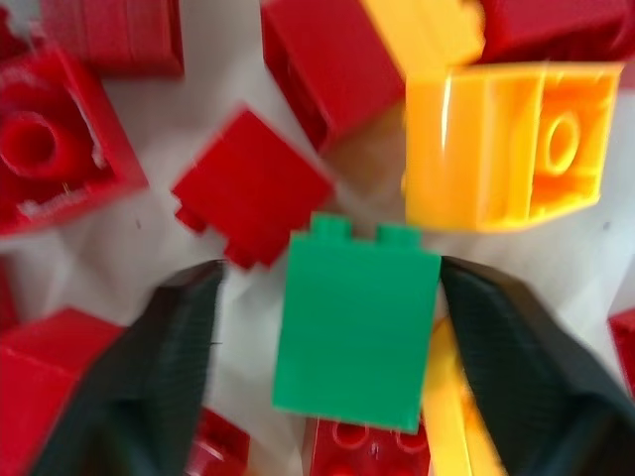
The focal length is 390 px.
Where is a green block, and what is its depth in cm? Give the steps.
Position in the image: (360, 297)
Edges: (342, 419), (367, 241)
Apparent span = √((367 - 342)² + (419 - 241)²) = 180 px
Real span ≈ 4.1 cm
Distance = focal length × real span / apparent span = 390 × 4.1 / 180 = 8.9 cm
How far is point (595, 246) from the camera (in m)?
0.12
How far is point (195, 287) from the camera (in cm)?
7.8
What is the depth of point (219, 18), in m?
0.11
